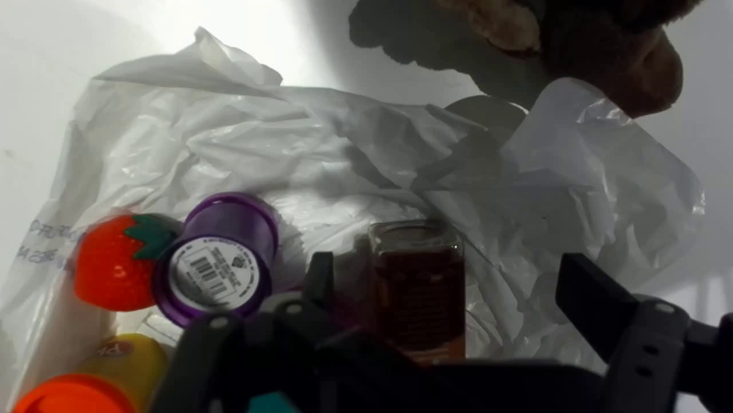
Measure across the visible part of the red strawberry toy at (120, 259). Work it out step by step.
Actual size ≈ 4.3 cm
Edges: (105, 309), (135, 215)
Size in pixels = √((135 − 105)² + (309 − 215)²) = 99 px
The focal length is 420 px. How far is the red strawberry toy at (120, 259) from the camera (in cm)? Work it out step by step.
Depth = focal length × actual size / size in pixels = 420 × 4.3 / 99 = 18.2 cm
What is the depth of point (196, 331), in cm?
10.3
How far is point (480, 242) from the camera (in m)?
0.218
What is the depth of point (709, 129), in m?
0.229
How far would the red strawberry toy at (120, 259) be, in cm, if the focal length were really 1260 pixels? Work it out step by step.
Depth = focal length × actual size / size in pixels = 1260 × 4.3 / 99 = 54.7 cm
